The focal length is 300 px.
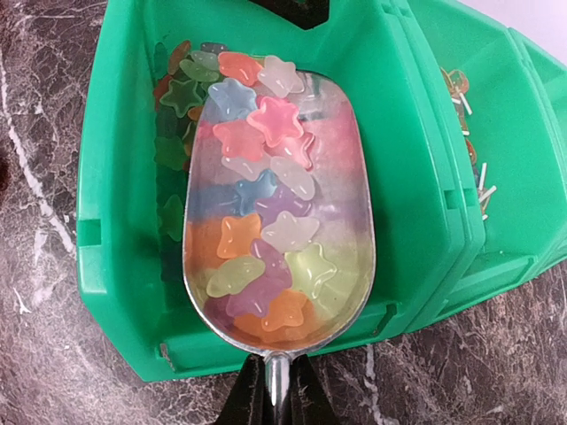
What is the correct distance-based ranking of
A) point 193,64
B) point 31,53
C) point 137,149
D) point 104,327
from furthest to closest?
point 31,53
point 193,64
point 137,149
point 104,327

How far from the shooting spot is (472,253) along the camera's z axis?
0.313 ft

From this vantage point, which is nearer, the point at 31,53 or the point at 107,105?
the point at 107,105

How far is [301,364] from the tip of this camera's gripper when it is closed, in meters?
0.016

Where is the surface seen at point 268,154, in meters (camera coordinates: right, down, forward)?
(-0.002, -0.021, 0.106)

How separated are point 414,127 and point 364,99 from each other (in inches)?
1.48

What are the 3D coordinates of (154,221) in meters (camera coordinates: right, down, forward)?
(-0.053, 0.004, 0.126)

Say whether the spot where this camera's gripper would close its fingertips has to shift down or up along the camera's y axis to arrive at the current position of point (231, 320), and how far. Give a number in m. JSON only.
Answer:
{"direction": "up", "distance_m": 0.020}

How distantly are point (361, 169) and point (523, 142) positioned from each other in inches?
5.66

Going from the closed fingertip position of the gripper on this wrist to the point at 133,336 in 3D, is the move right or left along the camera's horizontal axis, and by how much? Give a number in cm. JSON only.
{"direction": "left", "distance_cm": 4.3}

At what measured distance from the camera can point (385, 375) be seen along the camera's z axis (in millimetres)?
153

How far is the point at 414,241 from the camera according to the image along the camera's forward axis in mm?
108

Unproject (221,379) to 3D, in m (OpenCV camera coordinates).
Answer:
(-0.028, 0.084, 0.136)

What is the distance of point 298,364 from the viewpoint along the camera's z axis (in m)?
0.082

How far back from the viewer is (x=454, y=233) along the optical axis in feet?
0.302

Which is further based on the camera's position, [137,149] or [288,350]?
[137,149]

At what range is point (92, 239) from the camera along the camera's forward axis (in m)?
0.067

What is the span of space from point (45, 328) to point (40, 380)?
31mm

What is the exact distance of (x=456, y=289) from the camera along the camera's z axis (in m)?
0.127

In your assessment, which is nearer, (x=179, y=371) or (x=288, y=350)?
(x=288, y=350)

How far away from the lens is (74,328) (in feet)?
0.415

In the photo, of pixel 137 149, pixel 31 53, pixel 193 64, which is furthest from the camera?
pixel 31 53

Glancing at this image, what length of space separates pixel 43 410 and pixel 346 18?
0.868ft

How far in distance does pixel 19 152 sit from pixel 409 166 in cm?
22.1

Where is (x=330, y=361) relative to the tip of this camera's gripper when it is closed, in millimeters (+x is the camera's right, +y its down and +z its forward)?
(30, 29, 57)

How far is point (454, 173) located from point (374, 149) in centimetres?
4.1

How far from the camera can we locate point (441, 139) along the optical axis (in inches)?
3.88
